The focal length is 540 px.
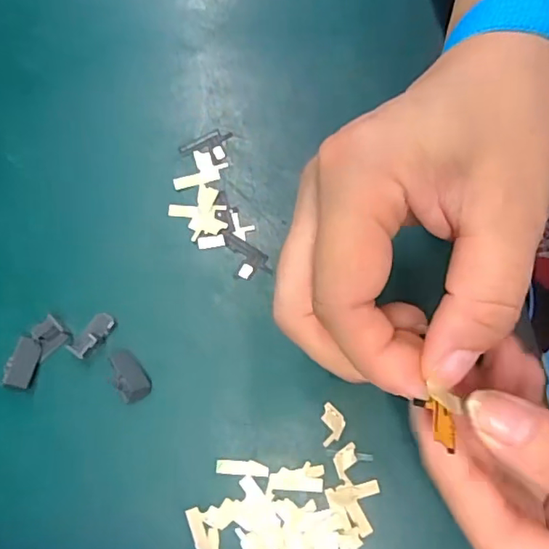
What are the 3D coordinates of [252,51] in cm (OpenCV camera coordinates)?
(-1.1, -11.3, 27.4)

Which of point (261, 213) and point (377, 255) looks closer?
point (377, 255)

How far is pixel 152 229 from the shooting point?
254 mm

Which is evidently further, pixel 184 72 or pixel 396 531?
pixel 184 72

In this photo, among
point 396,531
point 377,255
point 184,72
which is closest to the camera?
point 377,255

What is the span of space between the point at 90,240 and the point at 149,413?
0.277ft

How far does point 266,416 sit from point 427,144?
0.465 feet

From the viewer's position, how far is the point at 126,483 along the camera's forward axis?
0.23m

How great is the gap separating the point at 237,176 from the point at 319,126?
0.156 feet

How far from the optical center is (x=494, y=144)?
138 mm

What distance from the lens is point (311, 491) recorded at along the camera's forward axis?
0.23 m

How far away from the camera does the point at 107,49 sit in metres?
0.28

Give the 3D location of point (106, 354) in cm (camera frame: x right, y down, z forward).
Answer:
(-7.4, 3.5, 23.9)

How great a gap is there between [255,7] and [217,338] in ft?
0.57

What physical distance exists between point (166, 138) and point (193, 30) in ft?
0.20

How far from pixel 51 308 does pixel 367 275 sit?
165mm

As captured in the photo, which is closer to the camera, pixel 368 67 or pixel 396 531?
pixel 396 531

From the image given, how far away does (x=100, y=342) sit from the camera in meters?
0.24

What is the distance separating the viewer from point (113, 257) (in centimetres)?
25.0

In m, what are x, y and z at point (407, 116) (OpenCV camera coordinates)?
(0.034, -0.041, 0.140)

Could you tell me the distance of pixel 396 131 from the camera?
0.14 metres

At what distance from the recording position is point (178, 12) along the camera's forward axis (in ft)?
0.93

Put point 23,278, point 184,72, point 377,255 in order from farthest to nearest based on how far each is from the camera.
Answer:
point 184,72 > point 23,278 > point 377,255
